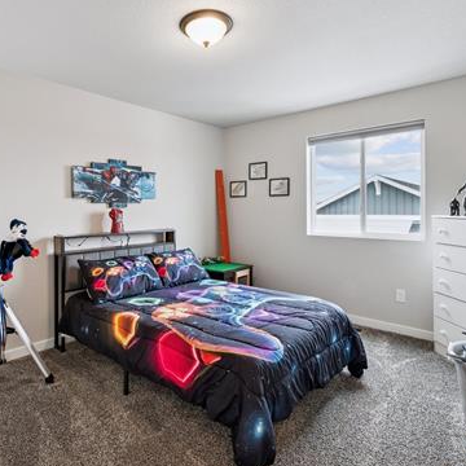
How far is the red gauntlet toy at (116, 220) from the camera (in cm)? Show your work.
Edges: (116, 207), (116, 234)
Real size ≈ 27.3 cm
Apparent size = 234 - 207 = 27 px
Focal length ≈ 320 px
Distance from the camera = focal length * real size / apparent size = 320 * 27.3 / 27 = 323.6 cm
